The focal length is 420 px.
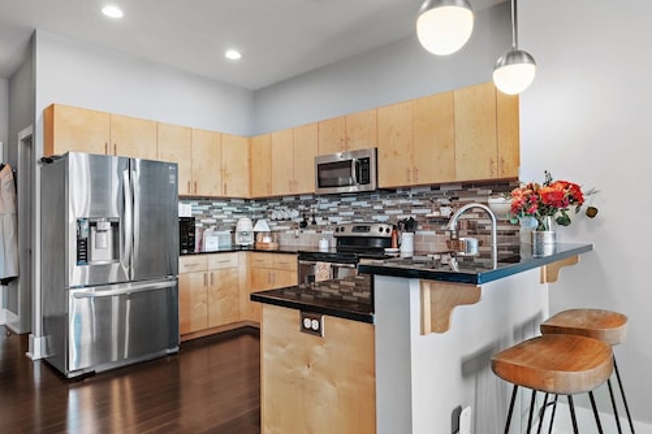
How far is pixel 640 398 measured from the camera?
2.10 metres

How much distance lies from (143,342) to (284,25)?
3.07m

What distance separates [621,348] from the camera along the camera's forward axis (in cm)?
217

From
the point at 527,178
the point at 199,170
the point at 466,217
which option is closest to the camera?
the point at 527,178

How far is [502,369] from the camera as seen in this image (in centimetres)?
134

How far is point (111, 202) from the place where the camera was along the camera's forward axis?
354 cm

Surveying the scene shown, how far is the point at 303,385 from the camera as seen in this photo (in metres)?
1.52

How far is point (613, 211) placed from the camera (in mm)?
2214

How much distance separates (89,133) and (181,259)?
1.42m

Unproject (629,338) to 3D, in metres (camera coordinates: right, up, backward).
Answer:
(1.60, -0.64, -2.15)

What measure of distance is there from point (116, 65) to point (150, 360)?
117 inches

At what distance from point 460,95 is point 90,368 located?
3.71 metres

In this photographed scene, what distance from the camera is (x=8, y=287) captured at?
5082 mm

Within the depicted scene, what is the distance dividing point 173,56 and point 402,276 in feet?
13.9

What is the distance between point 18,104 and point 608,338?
5.68 metres

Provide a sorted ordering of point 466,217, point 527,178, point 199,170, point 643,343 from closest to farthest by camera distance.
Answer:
point 643,343
point 527,178
point 466,217
point 199,170

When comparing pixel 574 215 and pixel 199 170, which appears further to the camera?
pixel 199 170

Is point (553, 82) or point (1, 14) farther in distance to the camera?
point (1, 14)

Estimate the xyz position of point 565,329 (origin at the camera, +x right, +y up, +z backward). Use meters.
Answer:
(1.03, -0.49, -1.75)

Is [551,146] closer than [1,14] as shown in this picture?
Yes

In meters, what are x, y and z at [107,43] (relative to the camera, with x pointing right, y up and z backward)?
(-2.13, 1.69, -4.24)

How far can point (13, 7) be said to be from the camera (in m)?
3.56

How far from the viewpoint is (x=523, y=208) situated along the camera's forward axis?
6.94 feet
